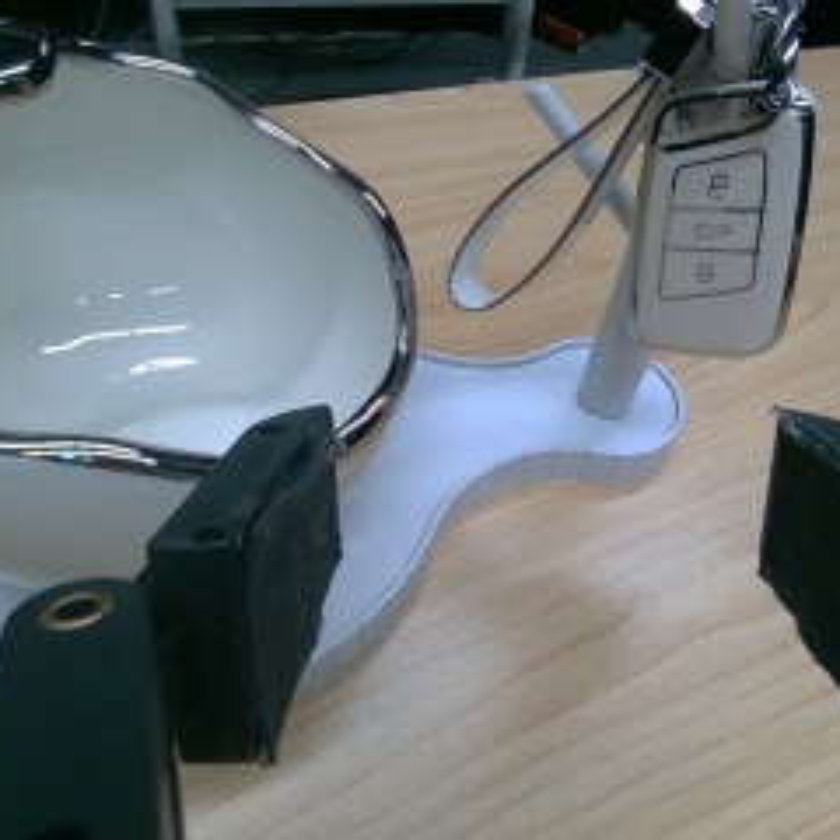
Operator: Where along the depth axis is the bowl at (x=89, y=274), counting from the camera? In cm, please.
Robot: 21.9 cm
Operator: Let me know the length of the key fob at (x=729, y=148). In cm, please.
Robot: 6.2 cm
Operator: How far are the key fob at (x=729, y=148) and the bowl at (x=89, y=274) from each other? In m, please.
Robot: 0.177 m
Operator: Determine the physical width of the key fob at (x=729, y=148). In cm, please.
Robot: 3.8 cm
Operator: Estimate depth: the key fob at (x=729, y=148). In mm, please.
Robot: 171 mm
